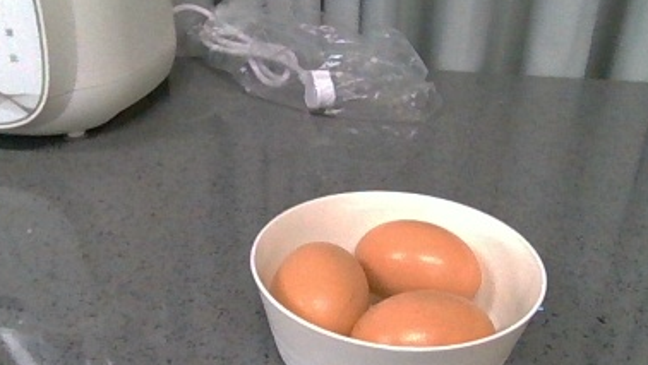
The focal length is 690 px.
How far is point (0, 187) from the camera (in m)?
0.430
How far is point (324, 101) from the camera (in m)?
0.537
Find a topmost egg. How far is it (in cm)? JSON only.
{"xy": [407, 254], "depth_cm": 29.3}
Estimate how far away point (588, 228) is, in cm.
39.2
